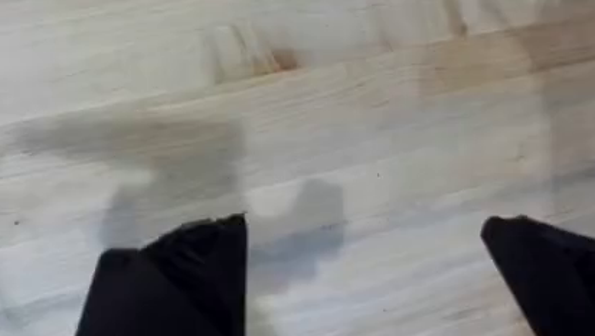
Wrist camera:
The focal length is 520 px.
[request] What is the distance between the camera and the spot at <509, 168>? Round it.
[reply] 52 centimetres
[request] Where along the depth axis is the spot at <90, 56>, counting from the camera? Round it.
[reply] 40 centimetres
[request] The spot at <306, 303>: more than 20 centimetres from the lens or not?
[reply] Yep
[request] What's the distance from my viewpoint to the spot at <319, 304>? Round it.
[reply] 46 centimetres
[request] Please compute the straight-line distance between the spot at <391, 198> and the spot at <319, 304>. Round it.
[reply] 12 centimetres
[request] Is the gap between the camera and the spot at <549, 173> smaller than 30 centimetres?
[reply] Nope
